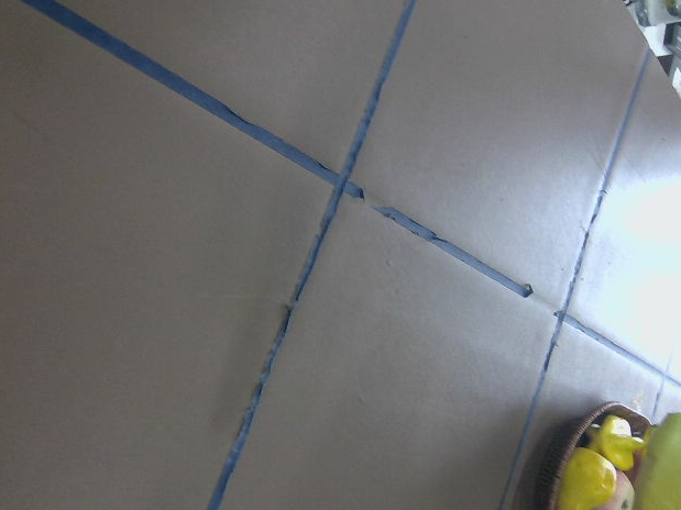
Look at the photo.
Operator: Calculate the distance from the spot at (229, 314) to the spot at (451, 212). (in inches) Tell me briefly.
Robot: 9.6 inches or so.
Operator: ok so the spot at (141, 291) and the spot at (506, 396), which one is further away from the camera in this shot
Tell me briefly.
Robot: The spot at (506, 396) is farther.
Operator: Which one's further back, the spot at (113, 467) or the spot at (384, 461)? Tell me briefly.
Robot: The spot at (384, 461).
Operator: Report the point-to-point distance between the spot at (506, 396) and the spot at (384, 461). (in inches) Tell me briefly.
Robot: About 7.5 inches apart.
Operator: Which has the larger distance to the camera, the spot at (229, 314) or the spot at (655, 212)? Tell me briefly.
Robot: The spot at (655, 212) is further away.
